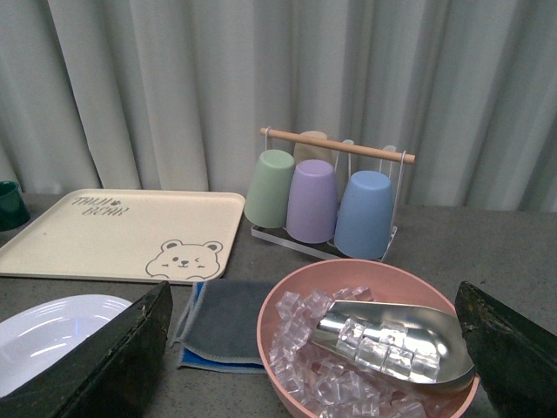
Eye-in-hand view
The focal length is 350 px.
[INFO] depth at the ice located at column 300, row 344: 341 millimeters
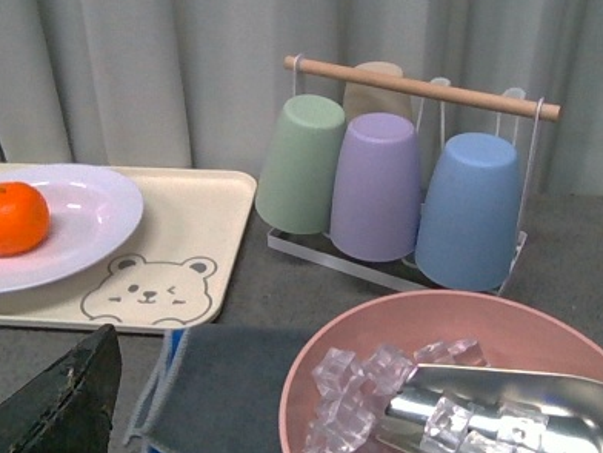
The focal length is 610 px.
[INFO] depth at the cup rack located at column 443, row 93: 529 millimeters
